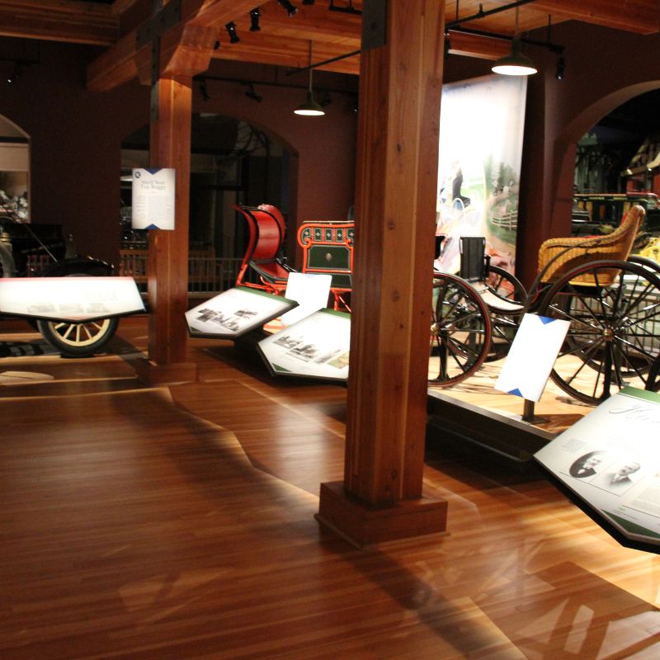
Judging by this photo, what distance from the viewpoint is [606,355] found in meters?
4.90

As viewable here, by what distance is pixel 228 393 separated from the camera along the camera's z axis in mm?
6445

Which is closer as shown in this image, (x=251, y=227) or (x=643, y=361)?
(x=643, y=361)

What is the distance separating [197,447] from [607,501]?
2.56 m

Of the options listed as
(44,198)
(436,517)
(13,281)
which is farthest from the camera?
(44,198)

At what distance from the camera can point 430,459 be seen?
16.3 feet

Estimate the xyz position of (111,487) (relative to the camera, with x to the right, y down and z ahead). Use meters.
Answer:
(-1.08, 0.78, 4.18)

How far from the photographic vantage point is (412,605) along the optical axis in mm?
3014

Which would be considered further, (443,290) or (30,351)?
(30,351)

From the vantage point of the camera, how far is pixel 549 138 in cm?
923

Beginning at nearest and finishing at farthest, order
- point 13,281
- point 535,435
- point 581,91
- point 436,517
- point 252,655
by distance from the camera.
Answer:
1. point 252,655
2. point 436,517
3. point 535,435
4. point 13,281
5. point 581,91

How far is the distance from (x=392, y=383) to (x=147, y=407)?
2.82 metres

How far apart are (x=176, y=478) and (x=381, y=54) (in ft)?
7.65

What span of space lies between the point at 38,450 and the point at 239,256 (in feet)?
39.7

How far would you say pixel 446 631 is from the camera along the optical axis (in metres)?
2.83

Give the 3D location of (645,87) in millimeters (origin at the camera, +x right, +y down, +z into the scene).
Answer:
(3105, -2391, 8328)

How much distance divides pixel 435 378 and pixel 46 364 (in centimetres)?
361

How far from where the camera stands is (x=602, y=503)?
3082 millimetres

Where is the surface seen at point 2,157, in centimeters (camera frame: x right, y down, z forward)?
(-457, -240, 1181)

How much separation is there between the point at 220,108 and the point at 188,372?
619 centimetres

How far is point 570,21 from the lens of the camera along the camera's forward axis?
893cm

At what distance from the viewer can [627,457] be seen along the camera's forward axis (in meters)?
3.23

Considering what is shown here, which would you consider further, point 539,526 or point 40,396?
point 40,396
